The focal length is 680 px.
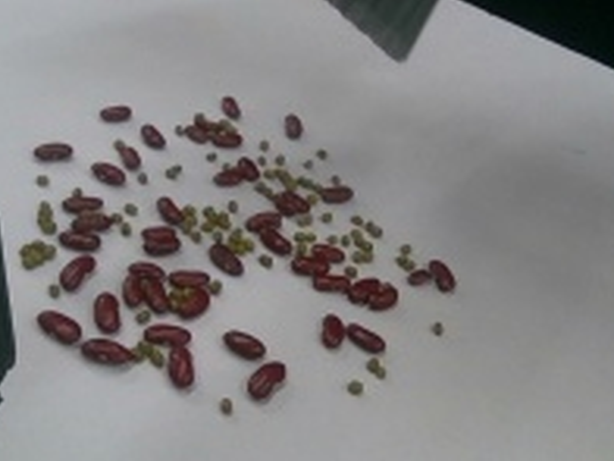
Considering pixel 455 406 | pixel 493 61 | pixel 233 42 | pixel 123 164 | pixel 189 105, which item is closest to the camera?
pixel 455 406

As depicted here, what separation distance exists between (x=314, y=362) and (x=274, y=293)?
0.034m

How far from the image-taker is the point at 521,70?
0.491m

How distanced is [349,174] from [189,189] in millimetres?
84

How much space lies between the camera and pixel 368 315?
0.268m

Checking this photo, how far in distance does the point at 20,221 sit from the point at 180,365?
0.091 meters

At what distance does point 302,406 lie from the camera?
0.228m

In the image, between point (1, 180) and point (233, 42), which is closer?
point (1, 180)

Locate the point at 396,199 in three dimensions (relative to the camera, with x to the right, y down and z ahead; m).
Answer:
(0.043, -0.015, 0.332)

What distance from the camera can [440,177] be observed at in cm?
35.8

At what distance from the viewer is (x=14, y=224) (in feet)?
0.837

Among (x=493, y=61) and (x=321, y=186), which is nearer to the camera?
(x=321, y=186)

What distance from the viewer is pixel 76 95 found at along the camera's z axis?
330 millimetres

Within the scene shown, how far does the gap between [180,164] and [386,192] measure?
0.101 m

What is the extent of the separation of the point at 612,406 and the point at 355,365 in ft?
0.332

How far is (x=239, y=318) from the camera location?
0.820ft

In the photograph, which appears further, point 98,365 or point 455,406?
point 455,406

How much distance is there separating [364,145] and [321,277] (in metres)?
0.112

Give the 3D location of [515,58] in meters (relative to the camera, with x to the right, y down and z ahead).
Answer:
(0.153, -0.127, 0.509)

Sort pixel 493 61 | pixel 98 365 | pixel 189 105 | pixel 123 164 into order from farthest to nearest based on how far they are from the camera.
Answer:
1. pixel 493 61
2. pixel 189 105
3. pixel 123 164
4. pixel 98 365

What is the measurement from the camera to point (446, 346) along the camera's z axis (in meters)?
0.266

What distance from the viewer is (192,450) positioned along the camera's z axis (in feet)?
0.673

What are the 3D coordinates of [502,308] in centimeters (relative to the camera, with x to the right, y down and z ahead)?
(8.2, 3.3, 29.0)
